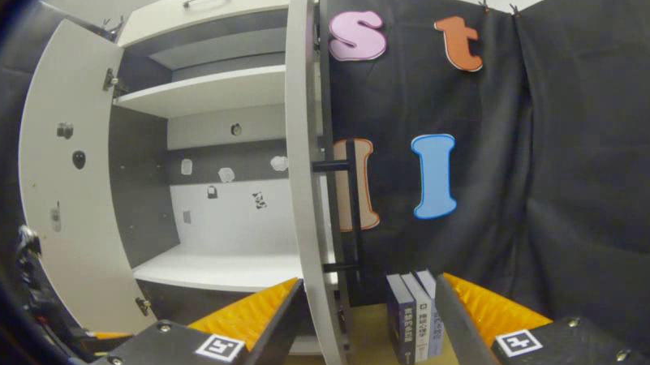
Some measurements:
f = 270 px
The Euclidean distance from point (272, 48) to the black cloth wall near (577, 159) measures 0.985m.
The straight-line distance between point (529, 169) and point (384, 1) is 0.903m.
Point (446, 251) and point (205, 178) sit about 0.829m from each other.
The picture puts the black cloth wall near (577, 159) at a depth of 0.486m.
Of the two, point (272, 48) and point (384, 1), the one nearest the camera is point (272, 48).
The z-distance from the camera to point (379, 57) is 0.764m.
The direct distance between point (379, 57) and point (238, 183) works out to 0.647m.
